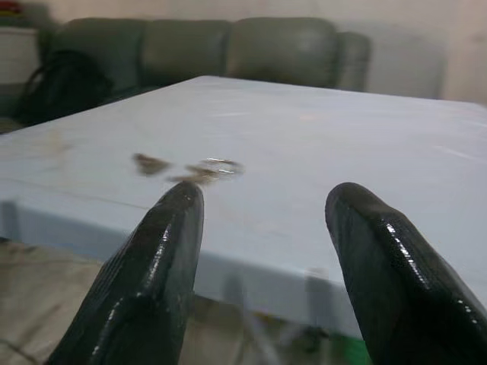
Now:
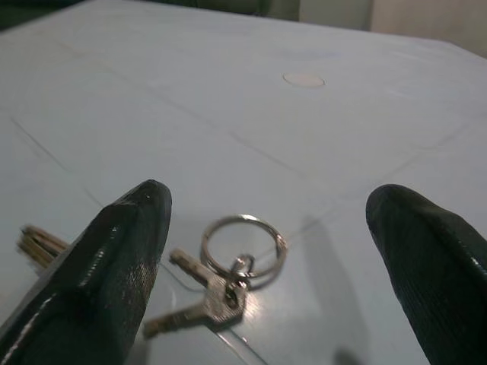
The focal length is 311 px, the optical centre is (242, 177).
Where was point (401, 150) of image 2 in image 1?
[345, 151]
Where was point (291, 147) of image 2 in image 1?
[273, 144]
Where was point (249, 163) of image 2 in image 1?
[243, 147]
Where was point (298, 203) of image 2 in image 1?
[257, 160]
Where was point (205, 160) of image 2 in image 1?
[221, 144]
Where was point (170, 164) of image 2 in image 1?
[202, 143]
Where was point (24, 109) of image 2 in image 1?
[144, 121]
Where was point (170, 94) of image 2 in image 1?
[220, 120]
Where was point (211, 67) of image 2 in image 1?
[254, 111]
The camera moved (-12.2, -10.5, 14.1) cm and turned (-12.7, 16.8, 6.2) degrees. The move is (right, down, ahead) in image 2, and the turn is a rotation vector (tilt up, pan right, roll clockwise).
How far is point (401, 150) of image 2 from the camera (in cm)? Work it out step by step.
Same point in image 1: (345, 151)
Lens distortion: small
With the camera's turn undone = (345, 151) rotated by (12.7, -16.8, -6.2) degrees = (245, 76)
Shift in x = 245 - 401 = -156 px
Pixels from centre = 245 - 242 = 3 px
Depth = (focal length · move right - pixels from centre · move ahead) / shift = (311 · (-12.2) - 3 · 14.1) / (-156) = (-3794.2 - 42.3) / (-156) = -3836.5 / (-156) = 24.6 cm
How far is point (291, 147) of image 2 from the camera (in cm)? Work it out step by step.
Same point in image 1: (273, 144)
Lens distortion: small
With the camera's turn undone = (273, 144) rotated by (12.7, -16.8, -6.2) degrees = (172, 72)
Shift in x = 172 - 291 = -119 px
Pixels from centre = 172 - 242 = -70 px
Depth = (focal length · move right - pixels from centre · move ahead) / shift = (311 · (-12.2) - (-70) · 14.1) / (-119) = (-3794.2 - (-987)) / (-119) = -2807.2 / (-119) = 23.6 cm
